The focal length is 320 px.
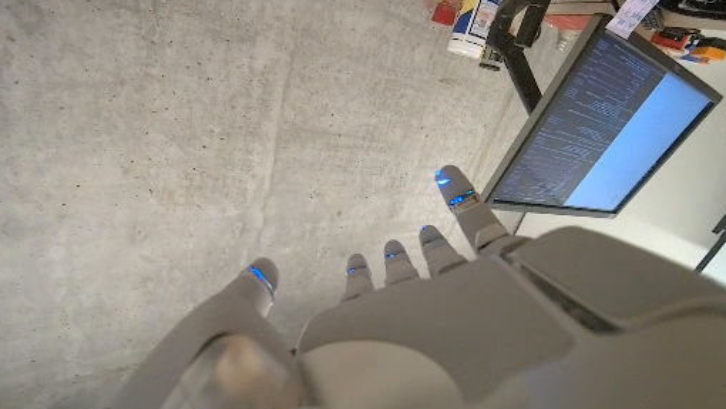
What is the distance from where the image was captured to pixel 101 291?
2.871 feet

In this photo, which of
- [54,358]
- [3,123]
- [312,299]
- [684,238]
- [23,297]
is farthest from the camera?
[684,238]

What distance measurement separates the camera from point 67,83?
0.644 meters

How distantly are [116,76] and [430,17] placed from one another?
98.5cm

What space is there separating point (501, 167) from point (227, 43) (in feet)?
2.389

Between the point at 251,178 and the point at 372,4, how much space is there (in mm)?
632

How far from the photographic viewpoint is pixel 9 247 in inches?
27.59

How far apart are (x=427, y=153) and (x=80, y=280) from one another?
1317mm

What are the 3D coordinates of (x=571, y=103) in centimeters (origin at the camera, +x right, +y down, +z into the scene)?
(39.5, -17.8, 64.4)

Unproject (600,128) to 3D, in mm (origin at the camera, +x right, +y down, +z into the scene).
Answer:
(508, -151, 736)

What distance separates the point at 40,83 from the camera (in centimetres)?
61.7

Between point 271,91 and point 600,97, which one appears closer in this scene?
point 600,97

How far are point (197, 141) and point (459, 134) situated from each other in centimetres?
112.8

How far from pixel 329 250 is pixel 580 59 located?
1.021 meters

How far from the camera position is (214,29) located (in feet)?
2.514

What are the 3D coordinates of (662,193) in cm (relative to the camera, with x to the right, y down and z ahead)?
(154.1, -5.6, 179.7)

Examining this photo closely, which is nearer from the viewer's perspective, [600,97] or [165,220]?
[600,97]

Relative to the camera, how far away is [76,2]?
1.970 feet

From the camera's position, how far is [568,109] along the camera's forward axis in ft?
2.126

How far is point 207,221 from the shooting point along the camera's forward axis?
38.32 inches

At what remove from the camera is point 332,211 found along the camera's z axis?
126.9cm

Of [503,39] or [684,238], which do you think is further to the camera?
[684,238]

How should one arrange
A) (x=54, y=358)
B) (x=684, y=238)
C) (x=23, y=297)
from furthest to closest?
(x=684, y=238), (x=54, y=358), (x=23, y=297)
